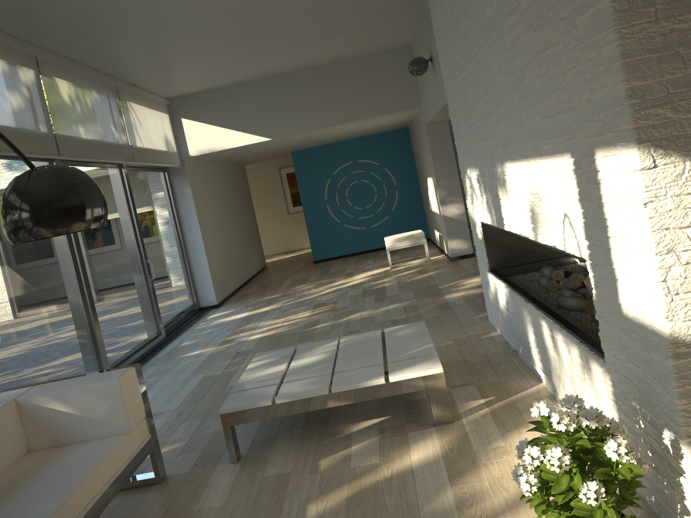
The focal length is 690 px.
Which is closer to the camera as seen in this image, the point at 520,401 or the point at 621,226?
the point at 621,226

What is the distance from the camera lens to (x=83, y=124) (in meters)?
6.53

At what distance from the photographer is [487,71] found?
12.3ft

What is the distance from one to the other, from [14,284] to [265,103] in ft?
17.7

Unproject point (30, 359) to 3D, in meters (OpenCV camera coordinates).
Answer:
(-2.27, 0.72, 4.92)

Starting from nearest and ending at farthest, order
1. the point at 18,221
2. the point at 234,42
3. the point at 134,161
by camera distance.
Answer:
the point at 18,221 < the point at 234,42 < the point at 134,161

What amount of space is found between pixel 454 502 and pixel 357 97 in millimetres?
7445

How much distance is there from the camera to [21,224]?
1.79m

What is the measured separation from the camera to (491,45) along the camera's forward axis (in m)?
3.53

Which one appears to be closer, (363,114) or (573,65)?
(573,65)

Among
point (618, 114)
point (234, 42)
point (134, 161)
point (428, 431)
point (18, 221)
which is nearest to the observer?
point (18, 221)

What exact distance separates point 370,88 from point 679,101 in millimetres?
7836

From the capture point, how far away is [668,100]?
1.92 m

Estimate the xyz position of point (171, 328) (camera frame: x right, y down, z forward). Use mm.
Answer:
(-2165, 872, 8546)

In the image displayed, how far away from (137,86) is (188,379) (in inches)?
163

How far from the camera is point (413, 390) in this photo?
364cm

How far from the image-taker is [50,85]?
5.97 m

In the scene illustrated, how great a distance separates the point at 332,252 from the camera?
43.4 feet

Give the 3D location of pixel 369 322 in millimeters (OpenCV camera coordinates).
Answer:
(236, 619, 6678)

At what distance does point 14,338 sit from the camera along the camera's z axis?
477 cm

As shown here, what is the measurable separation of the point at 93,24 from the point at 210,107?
4.07 m

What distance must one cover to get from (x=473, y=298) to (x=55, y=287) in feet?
12.6

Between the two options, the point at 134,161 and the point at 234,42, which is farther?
the point at 134,161
